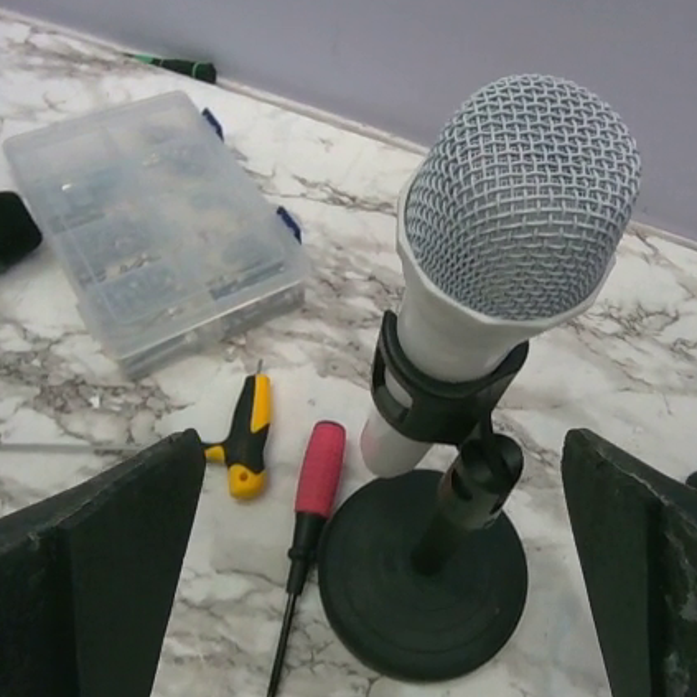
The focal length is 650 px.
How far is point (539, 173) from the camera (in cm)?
11.7
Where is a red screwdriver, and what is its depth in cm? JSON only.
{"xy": [323, 457], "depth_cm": 36.2}
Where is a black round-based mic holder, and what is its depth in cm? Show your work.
Position in the image: (419, 628)
Edge pixels: (328, 523), (509, 635)
Apparent size = √((509 − 328)² + (635 − 523)²) = 213 px
Physical size ≈ 11.0 cm
Distance from the camera = focal length × physical size / apparent size = 650 × 11.0 / 213 = 33.6 cm
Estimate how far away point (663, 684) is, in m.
0.091
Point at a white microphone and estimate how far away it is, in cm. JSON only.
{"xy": [518, 201], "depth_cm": 11.8}
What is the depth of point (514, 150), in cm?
11.8
